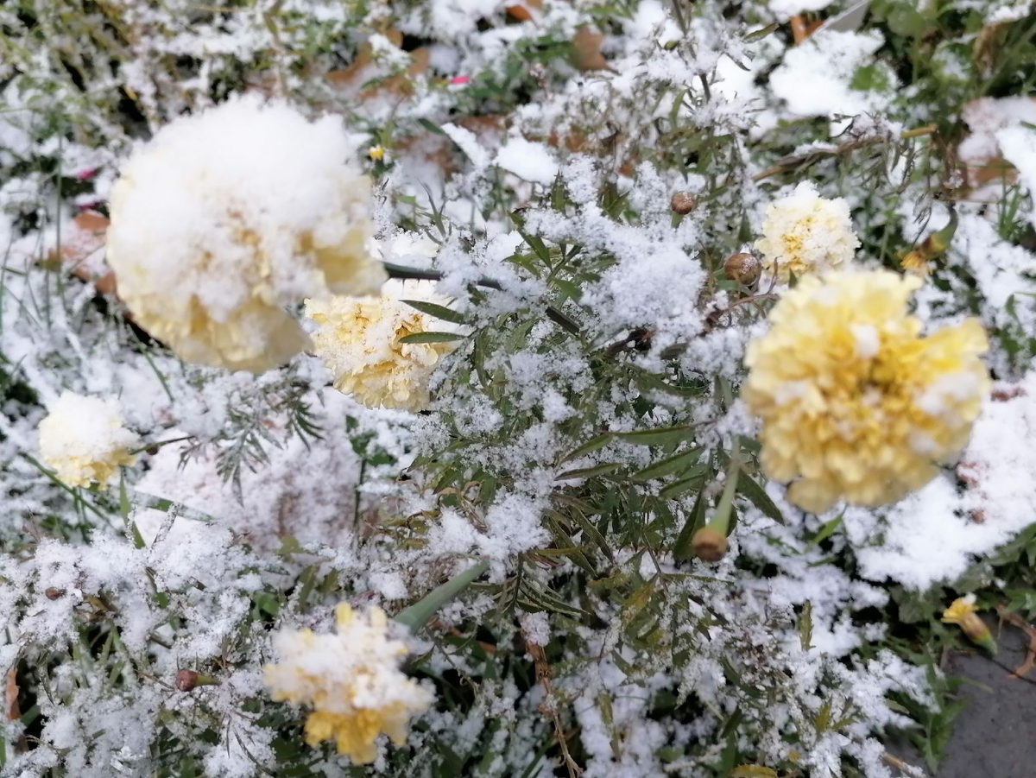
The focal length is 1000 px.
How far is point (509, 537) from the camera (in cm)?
37.0
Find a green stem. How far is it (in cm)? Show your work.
Pixel: (439, 597)
Edge pixels: (403, 623), (488, 561)
Size in the image = √((488 − 403)² + (623 − 561)²) = 105 px
Physical size ≈ 3.2 cm
Distance = focal length × physical size ÷ size in the image = 1000 × 3.2 ÷ 105 = 30.5 cm
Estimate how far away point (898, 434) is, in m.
0.24
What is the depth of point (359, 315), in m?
0.36
